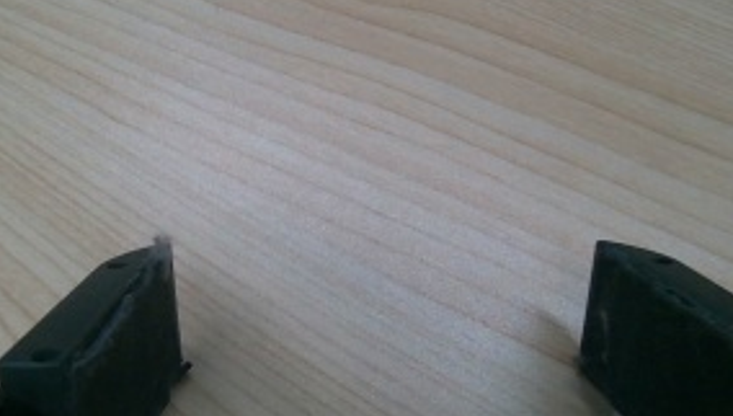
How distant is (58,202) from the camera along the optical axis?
0.124m

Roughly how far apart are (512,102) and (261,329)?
86 mm

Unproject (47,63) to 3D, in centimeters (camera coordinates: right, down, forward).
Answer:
(-8.5, -3.9, 14.6)

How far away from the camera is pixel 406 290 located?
11.7cm

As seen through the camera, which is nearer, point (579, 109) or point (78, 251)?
point (78, 251)

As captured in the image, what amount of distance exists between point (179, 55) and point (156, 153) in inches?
1.30

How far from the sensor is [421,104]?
14.5cm

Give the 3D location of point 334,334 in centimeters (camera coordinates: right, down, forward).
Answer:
(-0.7, 2.5, 11.1)

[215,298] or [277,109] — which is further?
[277,109]

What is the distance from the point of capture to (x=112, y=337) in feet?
0.215

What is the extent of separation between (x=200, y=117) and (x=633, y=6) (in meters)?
0.128

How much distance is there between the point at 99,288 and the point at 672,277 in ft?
0.257

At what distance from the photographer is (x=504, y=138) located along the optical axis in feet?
0.462

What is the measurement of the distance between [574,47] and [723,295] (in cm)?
10.2

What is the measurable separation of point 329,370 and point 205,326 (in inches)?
1.05

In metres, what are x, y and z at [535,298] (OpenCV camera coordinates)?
(0.035, 0.019, 0.118)

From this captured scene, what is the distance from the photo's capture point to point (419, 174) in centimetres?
13.3

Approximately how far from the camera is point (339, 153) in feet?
0.444

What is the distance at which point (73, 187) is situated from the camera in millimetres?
126

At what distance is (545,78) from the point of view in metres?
0.152
